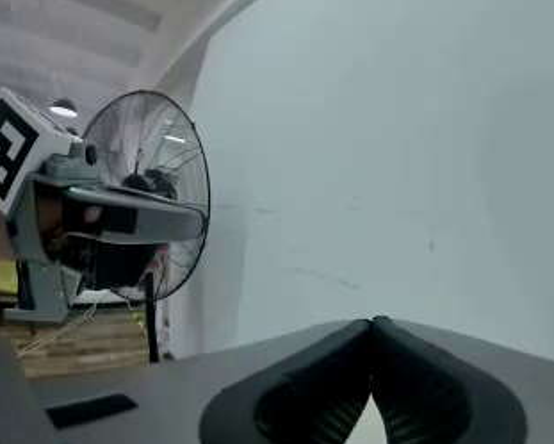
**Find the distance between the surface at (439, 168) and the camera.
Options: 0.46 m | 0.72 m**
0.46 m

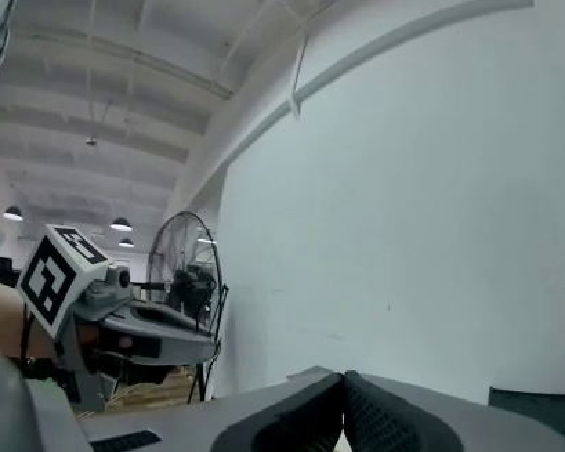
**Find the distance between the surface at (254, 212) and the camera.
Options: 3.00 m | 1.39 m**
1.39 m

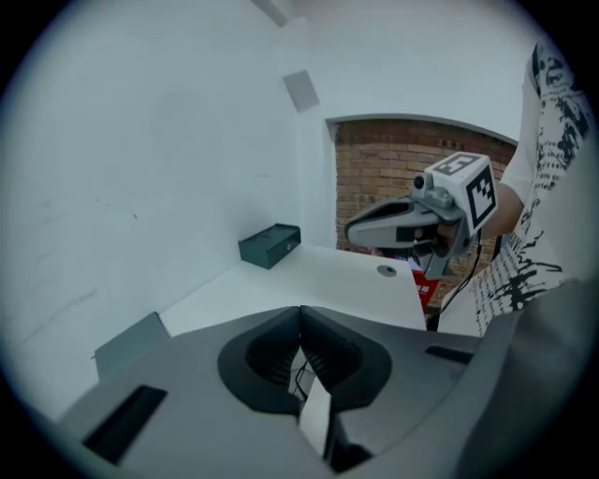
**Find the distance between the surface at (224, 175) and the camera.
Options: 2.03 m | 0.42 m | 0.93 m**
0.42 m

